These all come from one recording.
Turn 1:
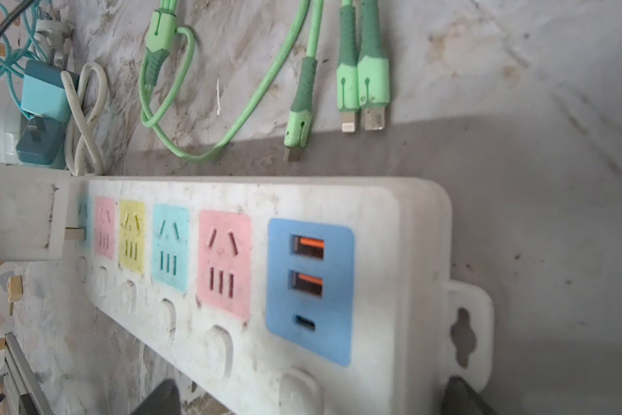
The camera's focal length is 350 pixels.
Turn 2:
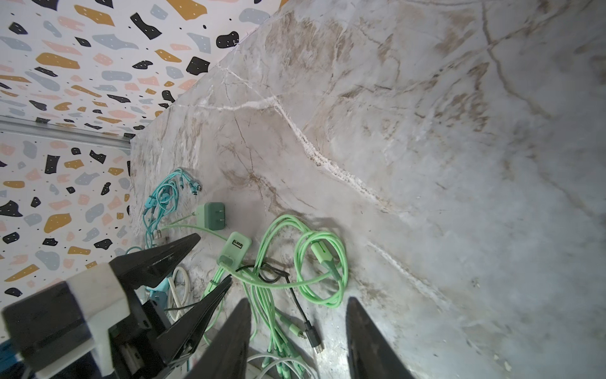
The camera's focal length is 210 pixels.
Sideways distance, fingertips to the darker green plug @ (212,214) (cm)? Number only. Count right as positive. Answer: -13.3
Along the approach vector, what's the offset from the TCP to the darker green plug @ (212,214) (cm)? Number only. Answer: 21.1
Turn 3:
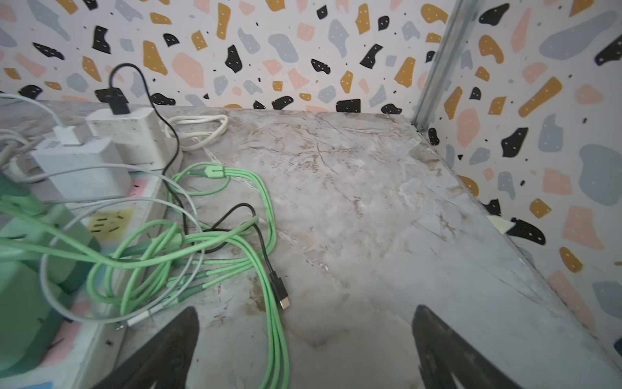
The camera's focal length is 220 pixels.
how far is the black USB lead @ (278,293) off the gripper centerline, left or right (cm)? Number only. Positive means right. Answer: -2.4
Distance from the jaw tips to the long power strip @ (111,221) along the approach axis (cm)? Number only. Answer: 9.8
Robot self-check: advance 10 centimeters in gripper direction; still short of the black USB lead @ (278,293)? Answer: Nope.
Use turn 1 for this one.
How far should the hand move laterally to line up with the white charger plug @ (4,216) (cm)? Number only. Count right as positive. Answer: -18.1
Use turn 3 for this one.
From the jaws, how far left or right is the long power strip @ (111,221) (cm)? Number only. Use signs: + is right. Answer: -17.4
